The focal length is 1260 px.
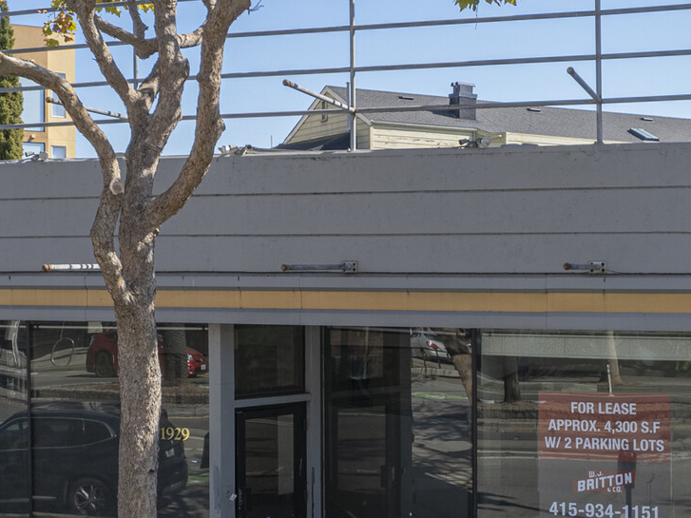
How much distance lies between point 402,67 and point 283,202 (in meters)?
1.62

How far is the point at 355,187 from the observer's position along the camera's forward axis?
1129cm

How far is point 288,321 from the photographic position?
37.6ft

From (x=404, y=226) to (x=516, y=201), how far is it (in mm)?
1017

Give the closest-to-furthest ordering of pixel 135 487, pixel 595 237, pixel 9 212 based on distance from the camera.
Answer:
1. pixel 135 487
2. pixel 595 237
3. pixel 9 212

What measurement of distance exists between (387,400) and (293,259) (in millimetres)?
1624

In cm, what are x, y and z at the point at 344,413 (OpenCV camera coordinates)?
(-1, 153, 1233)

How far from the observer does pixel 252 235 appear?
11697 millimetres

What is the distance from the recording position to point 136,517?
8.56 metres

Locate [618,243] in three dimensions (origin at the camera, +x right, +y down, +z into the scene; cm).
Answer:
(227, -12, 1053)

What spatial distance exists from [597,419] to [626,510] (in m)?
0.82

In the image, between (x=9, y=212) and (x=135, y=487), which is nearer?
(x=135, y=487)

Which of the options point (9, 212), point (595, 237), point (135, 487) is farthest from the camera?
point (9, 212)

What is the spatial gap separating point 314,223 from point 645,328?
3.09 metres

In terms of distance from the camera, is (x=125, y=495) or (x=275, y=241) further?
(x=275, y=241)

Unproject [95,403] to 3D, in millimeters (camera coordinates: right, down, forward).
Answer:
(-2512, 1453, 12580)

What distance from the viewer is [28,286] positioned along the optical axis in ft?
41.0

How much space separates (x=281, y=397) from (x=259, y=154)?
2.42m

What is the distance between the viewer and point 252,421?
12179mm

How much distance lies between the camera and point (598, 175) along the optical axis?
10577mm

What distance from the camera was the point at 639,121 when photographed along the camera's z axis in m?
20.8

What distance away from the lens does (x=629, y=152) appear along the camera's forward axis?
1047 cm

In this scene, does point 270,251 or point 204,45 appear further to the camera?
point 270,251
